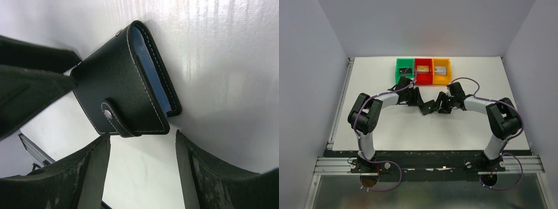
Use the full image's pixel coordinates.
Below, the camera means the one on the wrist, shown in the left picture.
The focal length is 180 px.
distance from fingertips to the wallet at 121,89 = 1.7 inches
